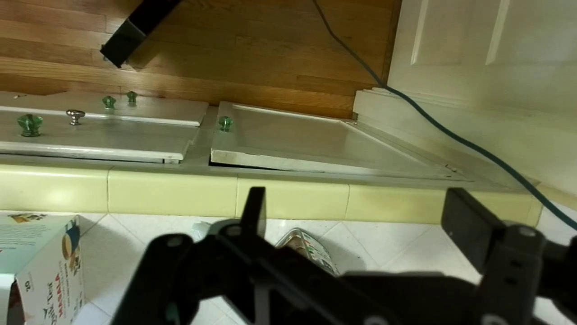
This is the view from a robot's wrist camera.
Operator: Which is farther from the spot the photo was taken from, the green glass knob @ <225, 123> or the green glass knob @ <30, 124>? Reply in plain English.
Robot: Between the green glass knob @ <30, 124> and the green glass knob @ <225, 123>, the one that lies farther from the camera is the green glass knob @ <225, 123>.
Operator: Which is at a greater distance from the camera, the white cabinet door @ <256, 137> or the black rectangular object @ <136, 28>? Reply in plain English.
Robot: Comparing the black rectangular object @ <136, 28> and the white cabinet door @ <256, 137>, the more distant object is the black rectangular object.
